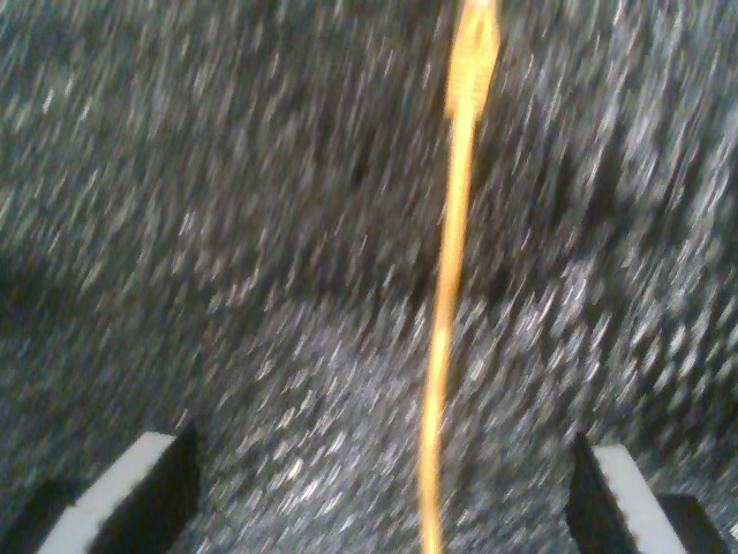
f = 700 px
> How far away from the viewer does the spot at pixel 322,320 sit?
About 23.7 centimetres
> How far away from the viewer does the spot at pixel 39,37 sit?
About 21.4 centimetres
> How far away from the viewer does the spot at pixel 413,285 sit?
About 23.4 centimetres
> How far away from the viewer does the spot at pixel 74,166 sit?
About 22.4 centimetres
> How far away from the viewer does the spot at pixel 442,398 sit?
About 24.4 centimetres
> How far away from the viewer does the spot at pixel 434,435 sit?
About 24.7 centimetres
